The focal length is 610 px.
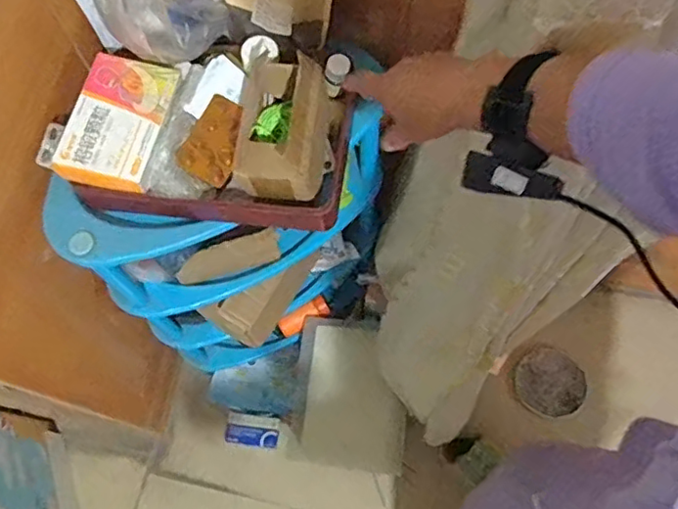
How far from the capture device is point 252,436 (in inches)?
49.45

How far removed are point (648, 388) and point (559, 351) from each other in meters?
0.172

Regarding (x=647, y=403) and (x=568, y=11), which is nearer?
(x=568, y=11)

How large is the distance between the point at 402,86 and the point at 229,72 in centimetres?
30.0

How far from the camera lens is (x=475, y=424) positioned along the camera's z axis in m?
1.281

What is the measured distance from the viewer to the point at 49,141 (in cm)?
68.6

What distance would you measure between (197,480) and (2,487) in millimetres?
376

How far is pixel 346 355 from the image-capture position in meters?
1.222

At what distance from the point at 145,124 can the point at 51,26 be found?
17.8 centimetres

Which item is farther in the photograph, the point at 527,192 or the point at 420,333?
the point at 420,333

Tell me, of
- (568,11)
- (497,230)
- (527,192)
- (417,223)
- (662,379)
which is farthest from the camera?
(662,379)

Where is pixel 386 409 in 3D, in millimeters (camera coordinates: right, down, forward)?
(95, 308, 1216)

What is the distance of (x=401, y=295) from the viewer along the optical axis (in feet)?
3.347

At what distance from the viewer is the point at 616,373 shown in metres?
1.243

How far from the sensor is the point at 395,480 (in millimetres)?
1225

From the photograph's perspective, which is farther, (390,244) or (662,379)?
(662,379)

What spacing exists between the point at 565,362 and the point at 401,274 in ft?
1.599

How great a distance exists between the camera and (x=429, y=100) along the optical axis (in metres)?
0.482

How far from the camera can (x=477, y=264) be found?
891mm

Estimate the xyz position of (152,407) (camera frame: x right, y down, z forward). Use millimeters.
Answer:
(-359, 294, 1152)

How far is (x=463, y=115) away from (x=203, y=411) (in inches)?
38.21

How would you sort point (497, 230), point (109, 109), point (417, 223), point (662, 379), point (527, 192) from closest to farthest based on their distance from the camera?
1. point (527, 192)
2. point (109, 109)
3. point (497, 230)
4. point (417, 223)
5. point (662, 379)

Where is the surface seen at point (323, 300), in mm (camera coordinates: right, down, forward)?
(-32, 93, 1239)
